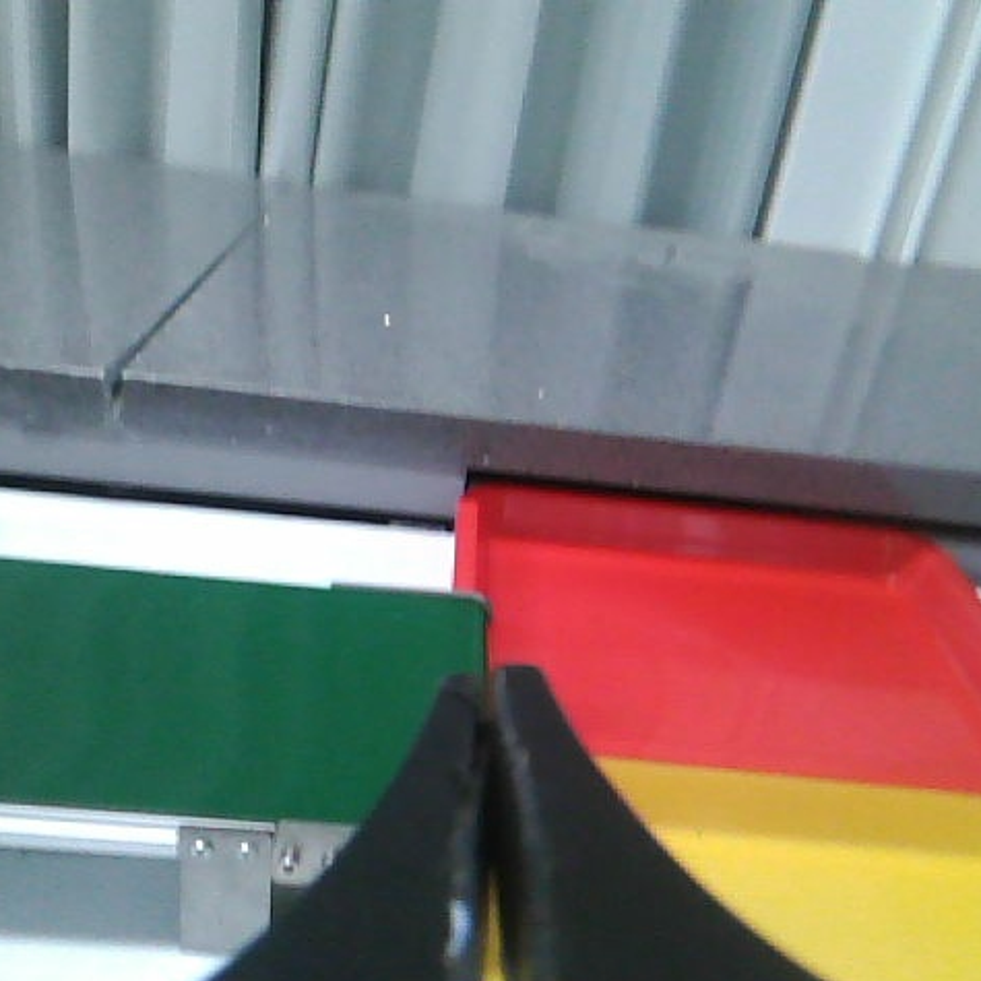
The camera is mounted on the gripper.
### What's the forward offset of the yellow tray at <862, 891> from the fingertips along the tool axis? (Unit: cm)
about 26.3 centimetres

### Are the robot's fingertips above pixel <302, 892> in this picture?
yes

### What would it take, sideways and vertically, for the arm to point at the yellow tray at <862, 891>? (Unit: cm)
right 16.2 centimetres / down 26.1 centimetres

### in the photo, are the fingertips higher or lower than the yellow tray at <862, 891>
higher

